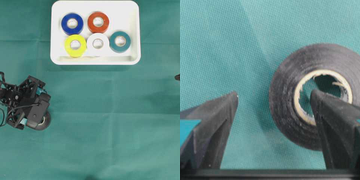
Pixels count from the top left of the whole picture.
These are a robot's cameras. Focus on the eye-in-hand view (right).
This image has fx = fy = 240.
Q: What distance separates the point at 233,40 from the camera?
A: 17.1 centimetres
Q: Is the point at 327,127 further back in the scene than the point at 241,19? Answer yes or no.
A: no
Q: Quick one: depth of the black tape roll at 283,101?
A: 15.5 centimetres
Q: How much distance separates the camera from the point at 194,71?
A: 17.5 centimetres
